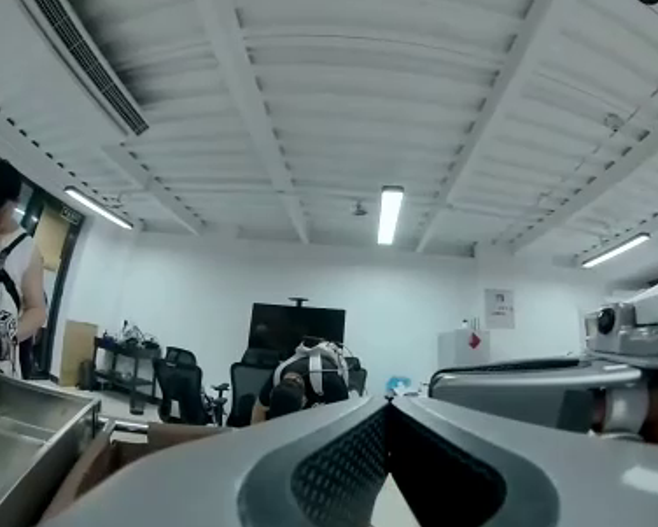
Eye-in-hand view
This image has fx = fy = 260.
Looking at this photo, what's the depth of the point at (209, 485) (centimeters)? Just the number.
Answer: 5.8
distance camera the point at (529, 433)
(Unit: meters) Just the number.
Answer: 0.055
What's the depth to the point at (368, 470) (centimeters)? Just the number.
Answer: 8.7
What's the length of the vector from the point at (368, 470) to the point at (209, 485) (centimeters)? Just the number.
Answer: 5.9
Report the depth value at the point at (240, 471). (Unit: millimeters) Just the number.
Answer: 62
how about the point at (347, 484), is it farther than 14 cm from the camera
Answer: No.
